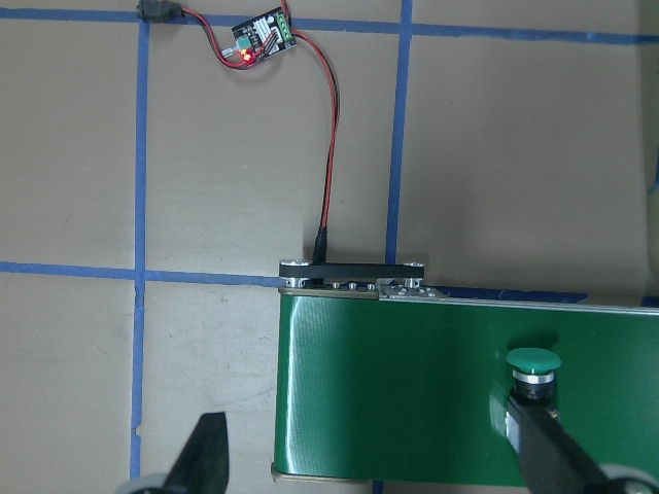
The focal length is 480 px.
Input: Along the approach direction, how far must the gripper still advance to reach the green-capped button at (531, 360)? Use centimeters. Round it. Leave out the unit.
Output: 20
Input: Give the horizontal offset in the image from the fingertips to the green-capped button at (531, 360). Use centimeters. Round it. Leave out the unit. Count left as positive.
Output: -14
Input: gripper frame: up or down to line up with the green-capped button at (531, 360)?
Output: down
